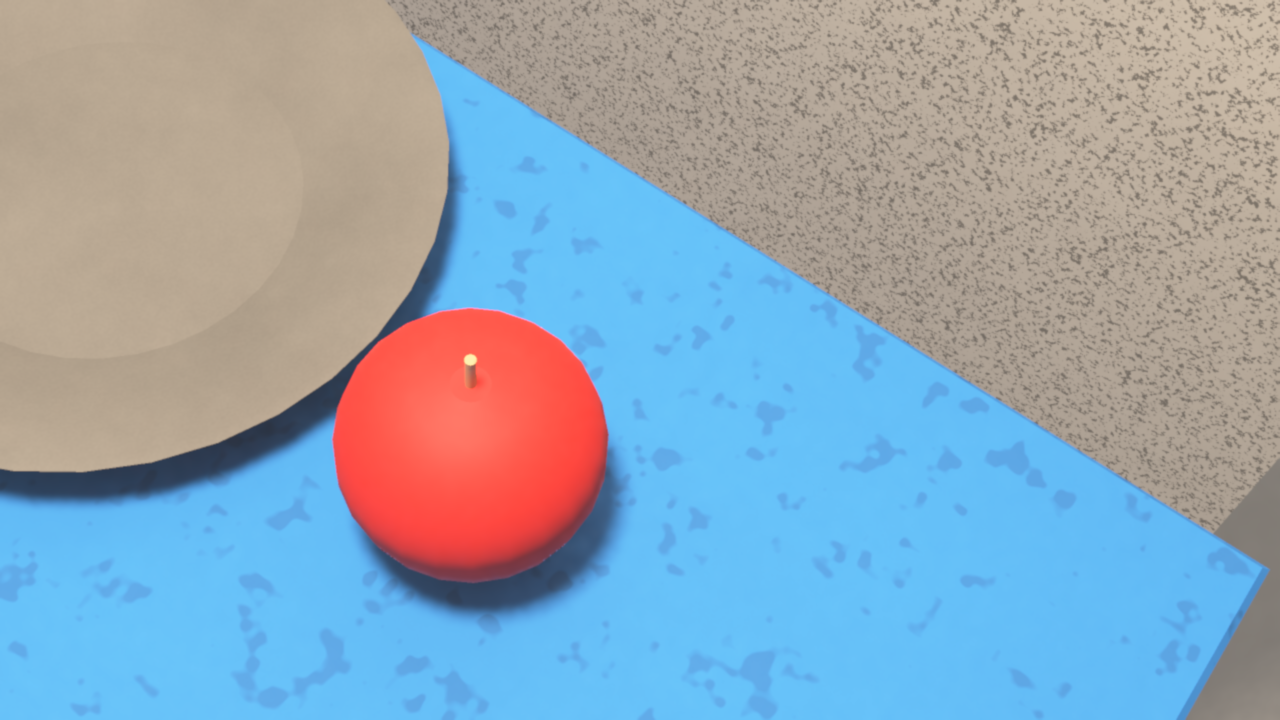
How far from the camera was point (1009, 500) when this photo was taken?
43.0 centimetres

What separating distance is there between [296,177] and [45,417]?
0.298ft

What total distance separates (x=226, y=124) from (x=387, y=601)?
0.139 meters

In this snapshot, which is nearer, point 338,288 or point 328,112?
point 338,288

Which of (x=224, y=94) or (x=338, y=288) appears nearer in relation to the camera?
(x=338, y=288)

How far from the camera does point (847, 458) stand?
17.01 inches

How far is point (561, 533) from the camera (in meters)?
0.383

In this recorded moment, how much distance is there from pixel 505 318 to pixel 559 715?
89 mm

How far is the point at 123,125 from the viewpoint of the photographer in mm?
459

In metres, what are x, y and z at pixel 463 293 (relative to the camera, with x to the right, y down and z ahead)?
(-0.044, -0.017, 0.447)

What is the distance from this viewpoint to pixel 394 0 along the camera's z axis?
822mm

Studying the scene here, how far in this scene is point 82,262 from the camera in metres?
0.438

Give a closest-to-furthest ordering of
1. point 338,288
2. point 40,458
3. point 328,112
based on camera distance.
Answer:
1. point 40,458
2. point 338,288
3. point 328,112

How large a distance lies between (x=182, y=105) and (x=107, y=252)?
48 millimetres

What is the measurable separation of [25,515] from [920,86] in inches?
14.38

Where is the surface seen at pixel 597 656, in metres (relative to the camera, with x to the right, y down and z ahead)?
(-0.010, 0.067, 0.402)

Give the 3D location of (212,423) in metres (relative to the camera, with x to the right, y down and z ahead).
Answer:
(-0.097, 0.014, 0.404)

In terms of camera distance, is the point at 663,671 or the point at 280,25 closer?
the point at 663,671

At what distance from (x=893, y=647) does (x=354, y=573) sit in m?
0.125

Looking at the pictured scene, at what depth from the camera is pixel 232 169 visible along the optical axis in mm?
455

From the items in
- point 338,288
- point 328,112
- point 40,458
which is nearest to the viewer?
point 40,458

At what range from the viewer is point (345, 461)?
378 mm

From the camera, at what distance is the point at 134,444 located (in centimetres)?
40.0
